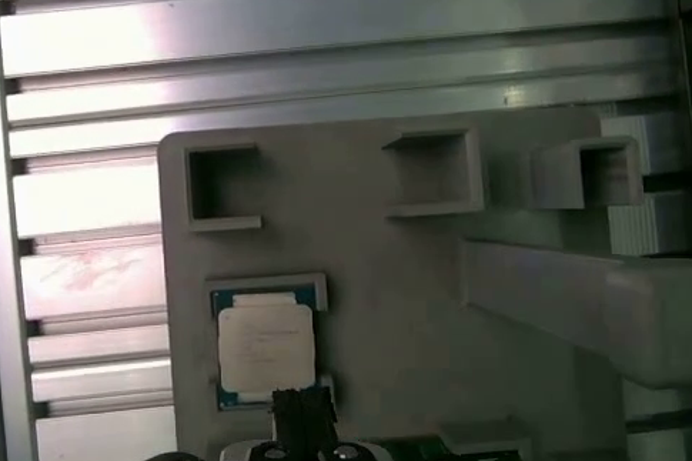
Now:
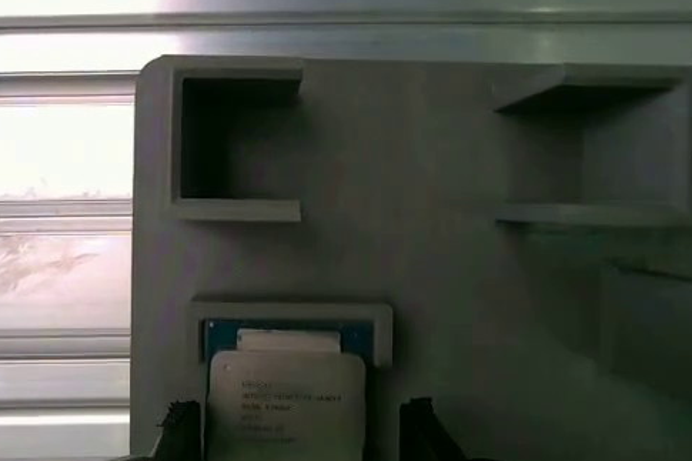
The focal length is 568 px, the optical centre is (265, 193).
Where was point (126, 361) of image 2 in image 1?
[164, 325]
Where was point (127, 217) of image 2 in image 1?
[158, 234]
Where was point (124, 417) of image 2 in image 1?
[166, 361]
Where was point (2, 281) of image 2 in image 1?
[82, 282]
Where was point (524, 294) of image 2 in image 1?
[410, 261]
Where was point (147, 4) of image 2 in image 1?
[161, 98]
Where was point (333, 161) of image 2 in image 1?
[283, 188]
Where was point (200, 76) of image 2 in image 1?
[196, 150]
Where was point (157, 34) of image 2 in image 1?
[167, 117]
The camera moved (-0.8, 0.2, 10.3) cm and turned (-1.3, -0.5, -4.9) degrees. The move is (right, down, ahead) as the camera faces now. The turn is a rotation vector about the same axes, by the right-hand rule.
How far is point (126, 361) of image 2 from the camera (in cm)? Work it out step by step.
Match in image 1: (164, 325)
Lens distortion: small
Corrected for the turn = (164, 325) rotated by (1.3, 0.5, 4.9) degrees = (159, 302)
Shift in y = 302 - 361 = -59 px
Pixels from centre = 302 - 193 = 109 px
Depth = (focal length · move down - pixels from centre · move ahead) / shift = (568 · 0.2 - 109 · 10.3) / (-59) = (113.6 - 1122.7) / (-59) = -1009.1 / (-59) = 17.1 cm
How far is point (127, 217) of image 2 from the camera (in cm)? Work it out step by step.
Match in image 1: (158, 234)
Lens distortion: small
Corrected for the turn = (158, 234) rotated by (1.3, 0.5, 4.9) degrees = (161, 212)
Shift in x = 161 - 127 = 34 px
Pixels from centre = 161 - 265 = -104 px
Depth = (focal length · move right - pixels from centre · move ahead) / shift = (568 · (-0.8) - (-104) · 10.3) / 34 = (-454.4 - (-1071.2)) / 34 = 616.8 / 34 = 18.1 cm
